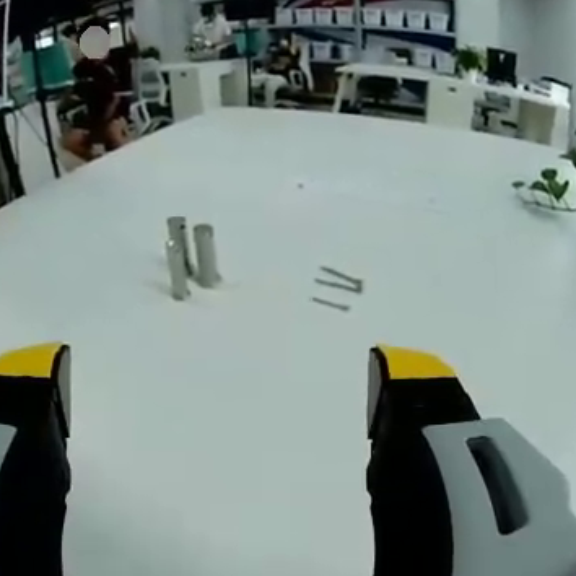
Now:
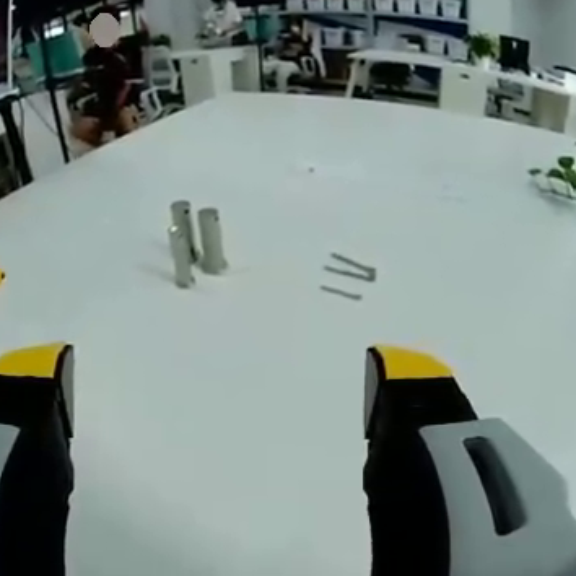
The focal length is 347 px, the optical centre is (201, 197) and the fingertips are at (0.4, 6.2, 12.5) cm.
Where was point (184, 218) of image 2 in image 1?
[180, 233]
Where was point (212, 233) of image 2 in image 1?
[206, 248]
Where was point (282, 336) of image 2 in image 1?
[275, 345]
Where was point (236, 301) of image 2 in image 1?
[231, 314]
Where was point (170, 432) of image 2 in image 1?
[167, 437]
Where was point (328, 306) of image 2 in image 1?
[319, 318]
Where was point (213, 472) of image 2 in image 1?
[211, 475]
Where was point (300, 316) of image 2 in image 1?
[292, 326]
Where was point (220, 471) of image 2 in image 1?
[218, 473]
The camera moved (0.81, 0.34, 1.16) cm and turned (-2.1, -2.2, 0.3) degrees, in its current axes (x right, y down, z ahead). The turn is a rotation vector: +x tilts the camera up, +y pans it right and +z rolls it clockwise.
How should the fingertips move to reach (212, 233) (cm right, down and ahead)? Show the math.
In image 1: (206, 248)
Lens distortion: small
Corrected for the turn = (206, 248) rotated by (2.1, 2.2, -0.3) degrees = (220, 235)
Disparity in x = 220 − 212 = 8 px, too small to triangulate
Depth ≈ 32.2 cm
Right of the camera = (x − centre x) × depth / focal length = (212 − 201) × 32.2 / 347 = 1.0 cm
Down from the camera = (y − centre y) × depth / focal length = (233 − 197) × 32.2 / 347 = 3.3 cm
From the fingertips = (right, down, depth) − fingertips = (1.0, 3.3, 32.2) − (0.4, 6.2, 12.5) = (0.6, -2.9, 19.7) cm
Between the fingers? no
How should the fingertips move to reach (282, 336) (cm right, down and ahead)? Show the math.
In image 1: (275, 345)
Lens distortion: too large to triangulate
Depth ≈ 25.8 cm
Right of the camera ≈ 6.5 cm
Down from the camera ≈ 11.1 cm
From the fingertips = (right, down, depth) − fingertips = (6.5, 11.1, 25.8) − (0.4, 6.2, 12.5) = (6.1, 4.9, 13.3) cm
Between the fingers? no
